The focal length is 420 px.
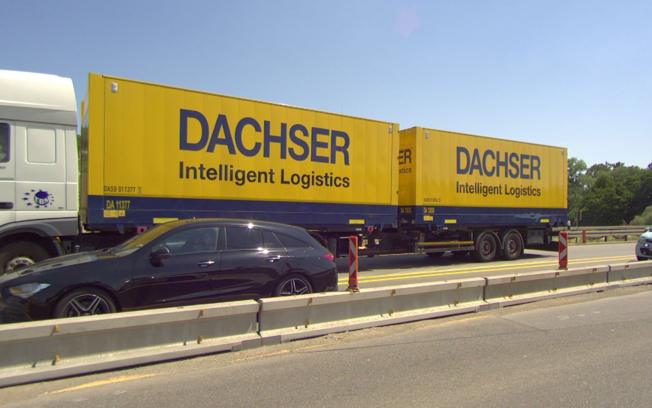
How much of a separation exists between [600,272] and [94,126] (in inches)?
419

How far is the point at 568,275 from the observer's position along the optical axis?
27.8ft

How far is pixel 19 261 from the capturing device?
7206mm

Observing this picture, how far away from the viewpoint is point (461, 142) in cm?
1345

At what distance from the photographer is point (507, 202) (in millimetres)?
14537

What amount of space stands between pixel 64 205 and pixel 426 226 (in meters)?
10.3

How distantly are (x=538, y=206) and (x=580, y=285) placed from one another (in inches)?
304

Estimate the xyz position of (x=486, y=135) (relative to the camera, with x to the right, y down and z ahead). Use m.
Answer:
(5.20, -2.15, 14.12)

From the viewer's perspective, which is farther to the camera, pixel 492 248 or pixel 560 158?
pixel 560 158

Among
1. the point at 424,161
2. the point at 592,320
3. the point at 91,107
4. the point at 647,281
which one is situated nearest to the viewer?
the point at 592,320

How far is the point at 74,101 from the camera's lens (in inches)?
293

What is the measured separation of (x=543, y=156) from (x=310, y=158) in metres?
10.0

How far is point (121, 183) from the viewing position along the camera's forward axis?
310 inches

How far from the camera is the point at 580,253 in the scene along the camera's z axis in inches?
643

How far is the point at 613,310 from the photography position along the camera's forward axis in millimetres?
6891

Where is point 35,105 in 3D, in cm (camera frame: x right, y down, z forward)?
(-511, -167, 707)

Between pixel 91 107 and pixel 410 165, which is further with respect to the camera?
pixel 410 165

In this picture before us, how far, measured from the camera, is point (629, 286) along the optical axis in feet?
30.3

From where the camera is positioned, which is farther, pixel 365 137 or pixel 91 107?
pixel 365 137

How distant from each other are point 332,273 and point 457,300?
236 centimetres

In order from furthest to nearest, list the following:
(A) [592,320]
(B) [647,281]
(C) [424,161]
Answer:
1. (C) [424,161]
2. (B) [647,281]
3. (A) [592,320]

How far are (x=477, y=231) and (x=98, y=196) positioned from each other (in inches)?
435

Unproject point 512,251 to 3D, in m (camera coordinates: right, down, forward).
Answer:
(6.39, 1.59, 14.87)
